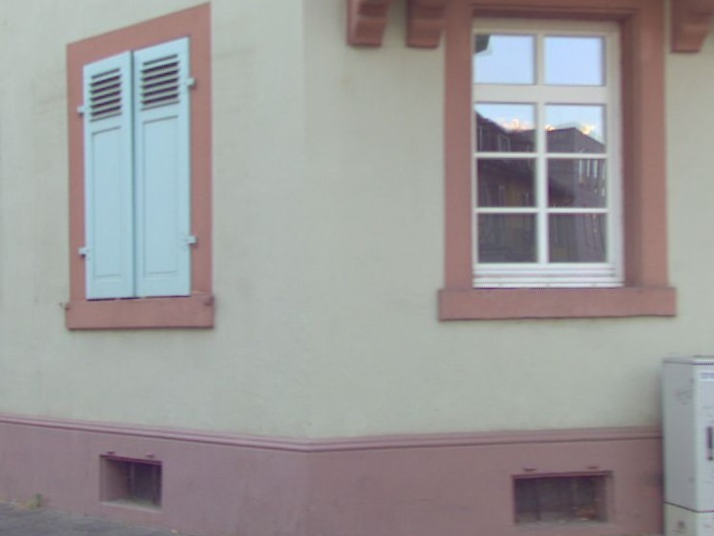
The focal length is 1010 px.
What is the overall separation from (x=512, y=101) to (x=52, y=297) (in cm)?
346

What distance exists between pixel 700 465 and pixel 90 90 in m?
4.50

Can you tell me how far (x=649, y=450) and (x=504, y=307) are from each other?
1.20 metres

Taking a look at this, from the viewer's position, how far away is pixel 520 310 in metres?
6.02

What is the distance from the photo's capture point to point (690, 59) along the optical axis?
6375 mm

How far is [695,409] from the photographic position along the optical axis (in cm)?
592

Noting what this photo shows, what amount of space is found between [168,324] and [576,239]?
2620 millimetres

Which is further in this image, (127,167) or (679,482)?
(127,167)

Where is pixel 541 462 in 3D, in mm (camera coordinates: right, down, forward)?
(1049, 1100, 5986)

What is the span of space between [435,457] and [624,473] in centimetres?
113

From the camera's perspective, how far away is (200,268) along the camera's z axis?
20.5 feet

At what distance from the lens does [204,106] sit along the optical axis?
20.5 feet

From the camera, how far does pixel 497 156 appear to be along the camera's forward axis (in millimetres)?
6283

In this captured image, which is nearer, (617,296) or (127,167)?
(617,296)

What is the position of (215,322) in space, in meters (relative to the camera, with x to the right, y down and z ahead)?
(-0.88, 0.33, 6.17)

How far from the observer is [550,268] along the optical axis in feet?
20.7

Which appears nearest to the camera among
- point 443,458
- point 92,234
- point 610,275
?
point 443,458

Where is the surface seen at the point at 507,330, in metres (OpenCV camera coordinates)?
(0.86, 0.36, 6.03)

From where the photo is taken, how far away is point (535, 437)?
604cm

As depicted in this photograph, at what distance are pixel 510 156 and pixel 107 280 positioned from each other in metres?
2.76

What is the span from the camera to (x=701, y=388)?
5825 millimetres

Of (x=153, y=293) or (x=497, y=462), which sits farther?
(x=153, y=293)

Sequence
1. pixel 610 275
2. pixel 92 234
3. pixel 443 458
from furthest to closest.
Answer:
pixel 92 234
pixel 610 275
pixel 443 458
